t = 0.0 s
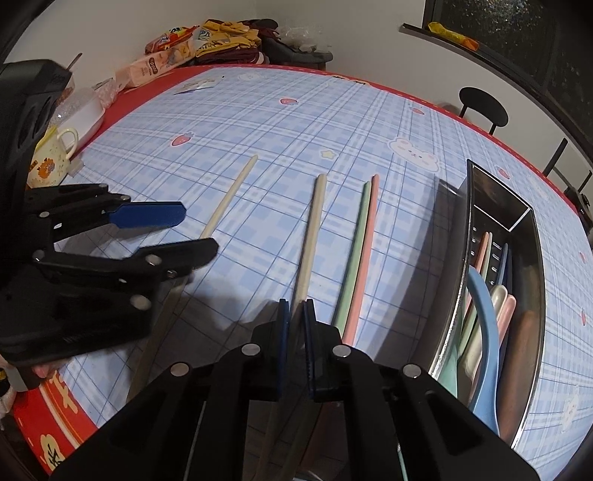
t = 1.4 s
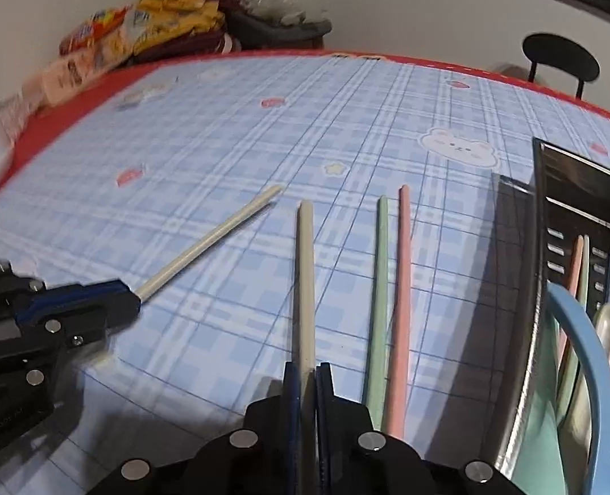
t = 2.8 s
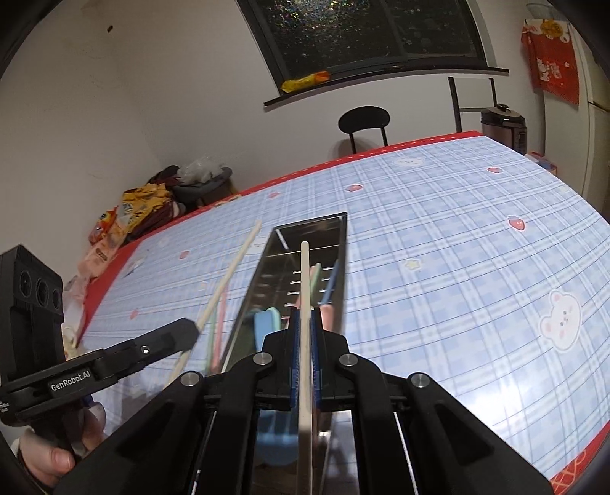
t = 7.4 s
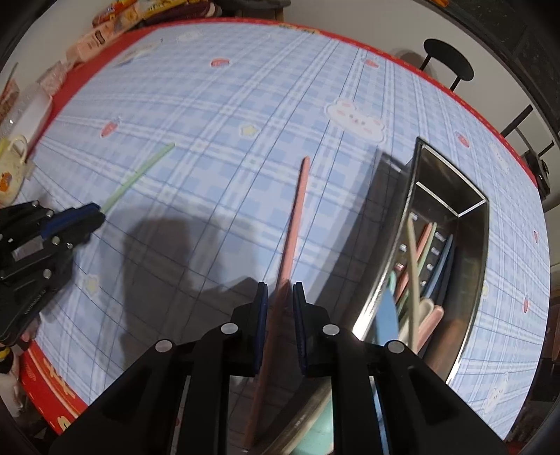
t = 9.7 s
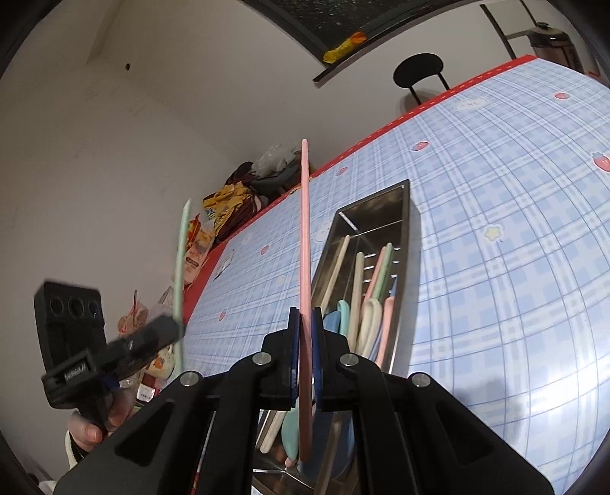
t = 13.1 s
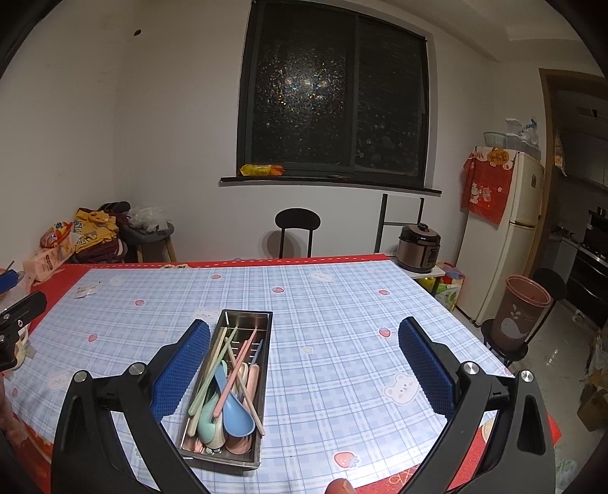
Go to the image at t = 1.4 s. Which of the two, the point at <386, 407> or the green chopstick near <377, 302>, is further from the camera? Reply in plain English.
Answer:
the green chopstick near <377, 302>
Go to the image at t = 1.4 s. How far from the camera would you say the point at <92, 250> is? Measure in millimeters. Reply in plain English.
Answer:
213 mm, roughly.
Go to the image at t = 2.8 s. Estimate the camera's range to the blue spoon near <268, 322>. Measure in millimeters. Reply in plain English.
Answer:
Maybe 199 mm.
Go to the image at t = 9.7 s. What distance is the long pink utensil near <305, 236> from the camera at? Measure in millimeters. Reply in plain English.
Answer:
161 mm or so.
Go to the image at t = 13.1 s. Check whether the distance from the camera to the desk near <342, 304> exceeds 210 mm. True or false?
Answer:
True.
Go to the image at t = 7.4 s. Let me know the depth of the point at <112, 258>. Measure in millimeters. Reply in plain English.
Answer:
Somewhere near 131 mm.
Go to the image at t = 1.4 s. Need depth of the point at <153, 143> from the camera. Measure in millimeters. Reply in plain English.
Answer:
It's 314 mm away.
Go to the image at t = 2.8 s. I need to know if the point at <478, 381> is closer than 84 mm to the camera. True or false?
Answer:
False.
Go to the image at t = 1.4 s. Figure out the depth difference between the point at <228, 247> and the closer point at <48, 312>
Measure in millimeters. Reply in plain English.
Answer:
Around 81 mm deeper.
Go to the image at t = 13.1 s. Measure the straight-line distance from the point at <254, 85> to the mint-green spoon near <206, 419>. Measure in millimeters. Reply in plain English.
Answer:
About 1591 mm.
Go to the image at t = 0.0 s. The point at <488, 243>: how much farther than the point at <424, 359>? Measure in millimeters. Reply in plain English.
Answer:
It's 68 mm deeper.
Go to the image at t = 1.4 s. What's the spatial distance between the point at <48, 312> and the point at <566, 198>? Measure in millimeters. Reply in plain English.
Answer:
314 mm or so.
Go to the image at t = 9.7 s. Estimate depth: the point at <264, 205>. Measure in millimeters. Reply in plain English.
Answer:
Depth: 1029 mm.
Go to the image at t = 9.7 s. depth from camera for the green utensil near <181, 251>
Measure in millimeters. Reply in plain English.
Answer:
That's 160 mm.
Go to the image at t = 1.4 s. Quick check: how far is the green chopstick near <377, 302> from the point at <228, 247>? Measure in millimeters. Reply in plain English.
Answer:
Approximately 91 mm.
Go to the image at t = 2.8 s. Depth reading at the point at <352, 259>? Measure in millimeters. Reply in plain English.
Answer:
Somewhere near 267 mm.
